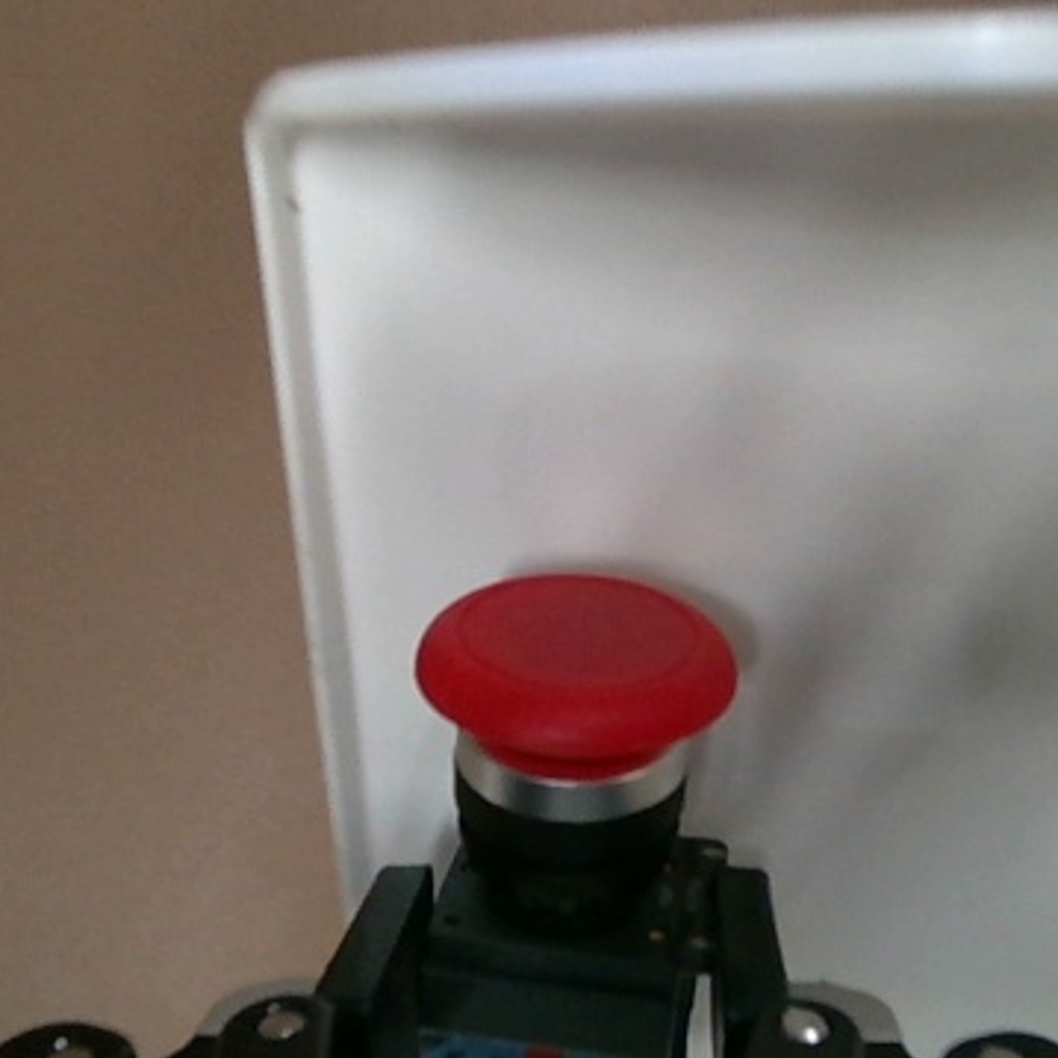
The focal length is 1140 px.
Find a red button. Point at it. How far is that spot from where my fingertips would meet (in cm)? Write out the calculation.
Where the fingertips would meet: pixel (577, 938), depth: about 16.4 cm
Red button: pixel (576, 673), depth: about 13.1 cm
Forward = object depth - fingertip depth = 13.1 - 16.4 = -3.3 cm
Right of the fingertips: about 0.2 cm
Down from the fingertips: about -4.3 cm
Total distance = sqrt(forward^2 + right^2 + down^2) = sqrt((-3.3)^2 + 0.2^2 + (-4.3)^2) = 5.4 cm
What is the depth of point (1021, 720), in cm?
14.4
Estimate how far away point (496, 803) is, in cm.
13.4
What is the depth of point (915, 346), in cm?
12.5
